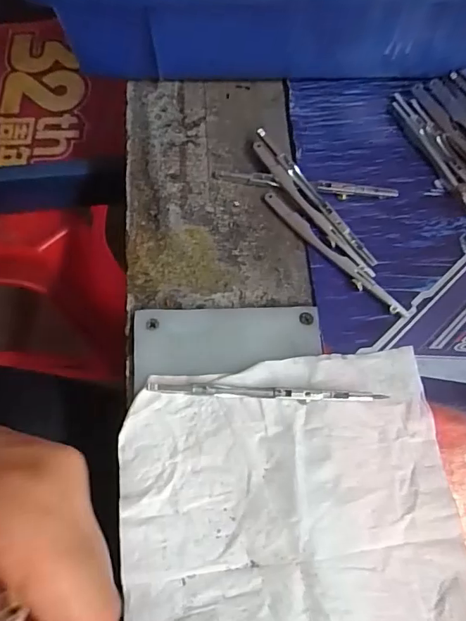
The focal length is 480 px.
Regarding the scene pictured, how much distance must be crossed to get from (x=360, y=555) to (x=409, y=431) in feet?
0.197

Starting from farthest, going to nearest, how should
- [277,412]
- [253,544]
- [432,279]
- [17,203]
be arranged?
[17,203], [432,279], [277,412], [253,544]

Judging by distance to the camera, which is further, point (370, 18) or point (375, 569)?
point (370, 18)

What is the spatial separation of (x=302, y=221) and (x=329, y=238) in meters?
0.018

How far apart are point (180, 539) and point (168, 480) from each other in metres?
0.025

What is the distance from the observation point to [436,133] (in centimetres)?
28.9

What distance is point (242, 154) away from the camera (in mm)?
290

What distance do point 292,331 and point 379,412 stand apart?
57mm

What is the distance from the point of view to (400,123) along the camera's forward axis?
0.296 meters

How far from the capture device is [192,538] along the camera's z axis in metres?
0.206

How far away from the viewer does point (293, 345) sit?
0.238 meters

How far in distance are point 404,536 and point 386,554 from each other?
0.012m

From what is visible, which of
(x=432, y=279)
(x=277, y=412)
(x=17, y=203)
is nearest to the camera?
(x=277, y=412)

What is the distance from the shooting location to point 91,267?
0.574 meters

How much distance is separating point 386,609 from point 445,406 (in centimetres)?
9.4

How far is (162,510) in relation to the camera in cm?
21.0

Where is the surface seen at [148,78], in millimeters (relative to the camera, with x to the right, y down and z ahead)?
(-54, -148, 307)

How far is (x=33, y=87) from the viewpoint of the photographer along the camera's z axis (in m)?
0.533

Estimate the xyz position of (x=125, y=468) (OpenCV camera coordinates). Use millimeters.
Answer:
(-48, 71, 216)

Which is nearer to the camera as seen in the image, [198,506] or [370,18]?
[198,506]

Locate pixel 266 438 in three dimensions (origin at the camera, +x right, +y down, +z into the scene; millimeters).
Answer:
(15, 59, 222)

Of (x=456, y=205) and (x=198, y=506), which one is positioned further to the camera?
(x=456, y=205)

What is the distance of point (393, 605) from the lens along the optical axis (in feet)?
0.661
